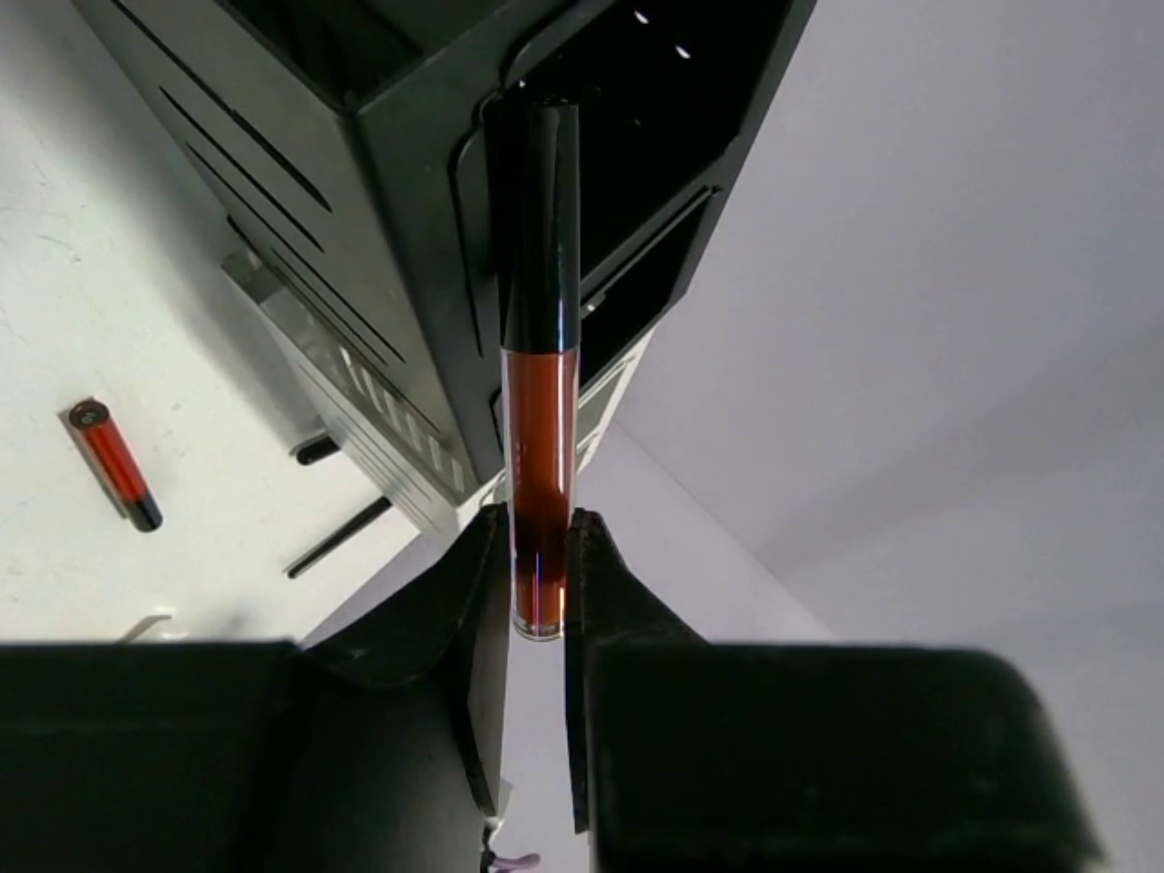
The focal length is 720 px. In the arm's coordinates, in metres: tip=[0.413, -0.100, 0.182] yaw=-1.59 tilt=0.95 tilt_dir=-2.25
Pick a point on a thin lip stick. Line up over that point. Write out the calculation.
Thin lip stick: at (539, 419)
Spot straight below the gripper: (37, 59)
Gap right in the image ~ 0.012 m
Gap up in the image ~ 0.026 m, after correcting for the viewing angle (in raw pixels, the point is below the landing spot)
Image right, in the arm's axes = (cos(yaw), sin(yaw)) = (cos(-1.59), sin(-1.59)) = (-0.019, -1.000)
Image up, in the arm's axes = (-sin(yaw), cos(yaw)) = (1.000, -0.019)
Move = gap right * image right + gap up * image up = 0.012 * (-0.019, -1.000) + 0.026 * (1.000, -0.019) = (0.026, -0.012) m
Target = tip + move = (0.413, -0.100) + (0.026, -0.012) = (0.439, -0.112) m
Distance to move = sqrt(0.026**2 + (-0.012)**2) = 0.029 m
Lined up before moving (within 0.02 m)? 0.029 >= 0.02, so no
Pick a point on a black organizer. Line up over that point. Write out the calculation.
Black organizer: at (366, 219)
Spot straight below the gripper: (37, 59)
Gap right in the image ~ 0.013 m
Gap up in the image ~ 0.062 m, after correcting for the viewing angle (in raw pixels, the point is below the landing spot)
Image right, in the arm's axes = (cos(yaw), sin(yaw)) = (cos(-1.59), sin(-1.59)) = (-0.019, -1.000)
Image up, in the arm's axes = (-sin(yaw), cos(yaw)) = (1.000, -0.019)
Move = gap right * image right + gap up * image up = 0.013 * (-0.019, -1.000) + 0.062 * (1.000, -0.019) = (0.062, -0.014) m
Target = tip + move = (0.413, -0.100) + (0.062, -0.014) = (0.475, -0.114) m
Distance to move = sqrt(0.062**2 + (-0.014)**2) = 0.064 m
Lined up before moving (within 0.02 m)? 0.064 >= 0.02, so no
